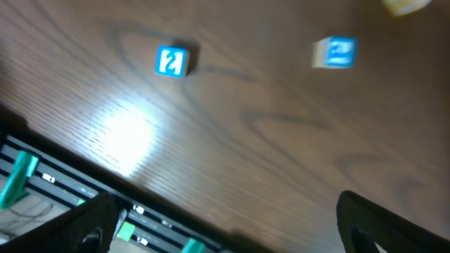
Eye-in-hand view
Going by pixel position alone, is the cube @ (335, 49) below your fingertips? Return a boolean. False.
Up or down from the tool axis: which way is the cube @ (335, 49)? Up.
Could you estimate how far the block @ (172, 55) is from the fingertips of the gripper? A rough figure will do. 19 cm.
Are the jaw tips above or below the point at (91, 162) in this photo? Below.
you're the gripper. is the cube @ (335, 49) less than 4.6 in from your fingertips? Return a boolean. false
